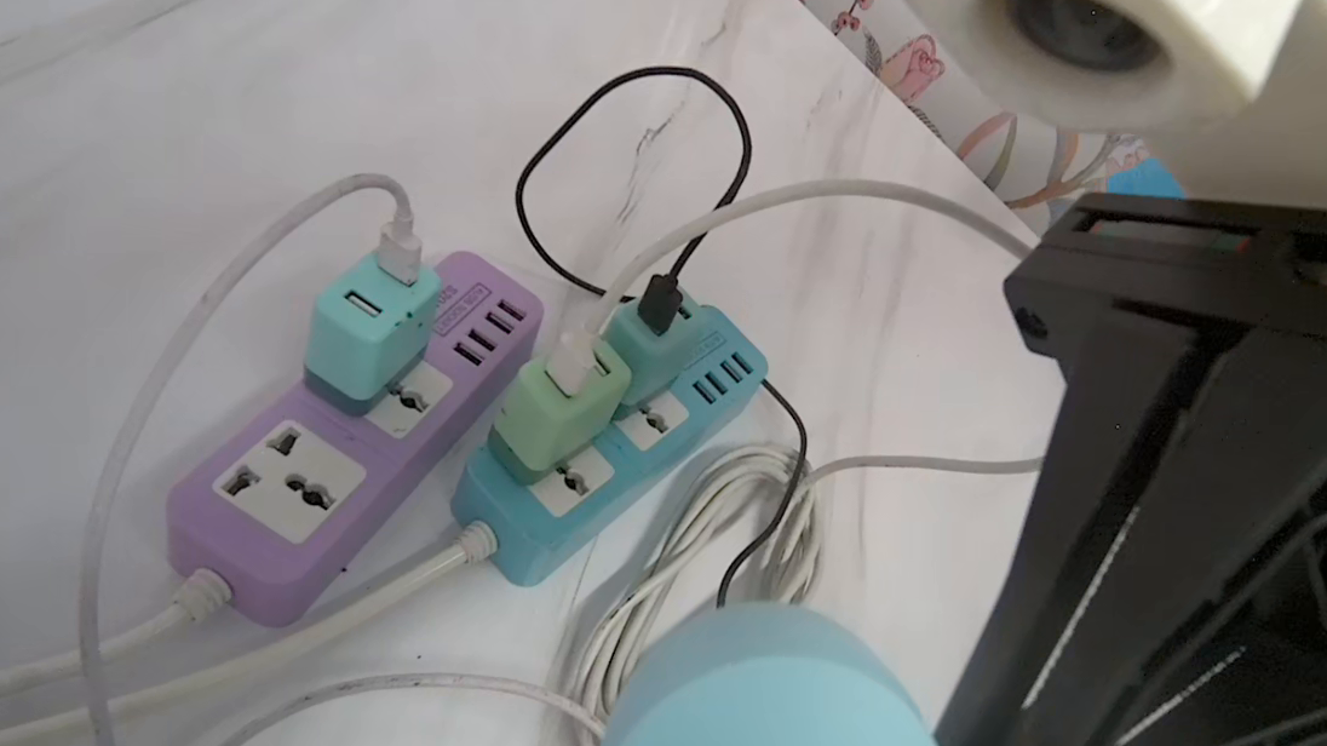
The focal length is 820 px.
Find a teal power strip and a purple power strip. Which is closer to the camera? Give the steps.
Teal power strip: pixel (555, 514), depth: about 31.0 cm
Purple power strip: pixel (288, 499), depth: about 27.0 cm
Comparison: 27.0 < 31.0
Answer: purple power strip
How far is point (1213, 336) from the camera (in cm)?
12.6
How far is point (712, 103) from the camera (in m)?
0.58
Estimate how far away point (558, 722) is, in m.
0.29
